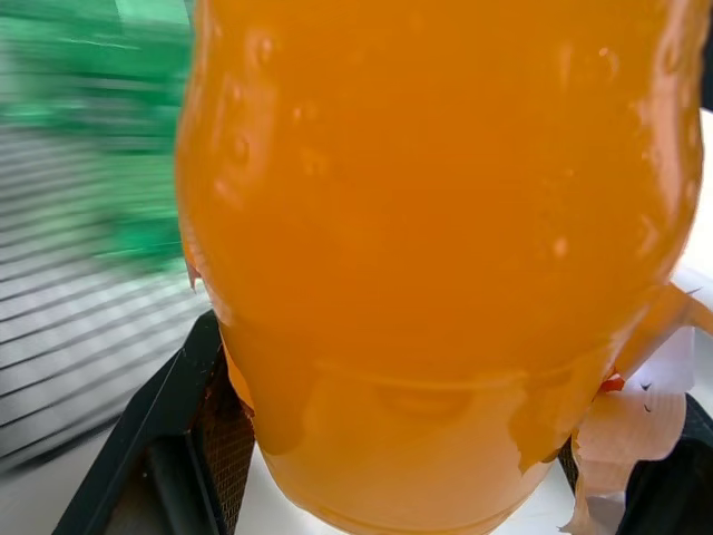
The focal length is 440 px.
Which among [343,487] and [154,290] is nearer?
[343,487]

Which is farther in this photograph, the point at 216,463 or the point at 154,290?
the point at 154,290

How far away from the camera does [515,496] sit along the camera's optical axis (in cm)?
7.0

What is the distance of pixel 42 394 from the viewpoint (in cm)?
16.1

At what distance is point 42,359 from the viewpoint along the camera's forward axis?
172 millimetres

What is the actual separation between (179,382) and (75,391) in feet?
0.431

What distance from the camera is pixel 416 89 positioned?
0.042 meters

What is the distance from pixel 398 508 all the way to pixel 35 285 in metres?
0.203

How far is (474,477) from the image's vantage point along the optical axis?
0.204 feet

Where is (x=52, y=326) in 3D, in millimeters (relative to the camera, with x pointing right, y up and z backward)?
(-128, -24, -184)

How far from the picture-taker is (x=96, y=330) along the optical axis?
18.6 cm

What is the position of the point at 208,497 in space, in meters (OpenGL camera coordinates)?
(-0.022, -0.033, -0.064)

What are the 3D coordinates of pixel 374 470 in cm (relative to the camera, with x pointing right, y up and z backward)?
(0.3, -2.8, -6.1)

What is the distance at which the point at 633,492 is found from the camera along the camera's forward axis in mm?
64

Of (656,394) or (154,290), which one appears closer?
(656,394)

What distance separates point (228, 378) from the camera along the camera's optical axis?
0.070 meters

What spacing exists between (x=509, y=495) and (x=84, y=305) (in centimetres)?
19.2

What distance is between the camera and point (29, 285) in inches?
7.75

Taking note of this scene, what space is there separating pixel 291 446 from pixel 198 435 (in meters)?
0.013
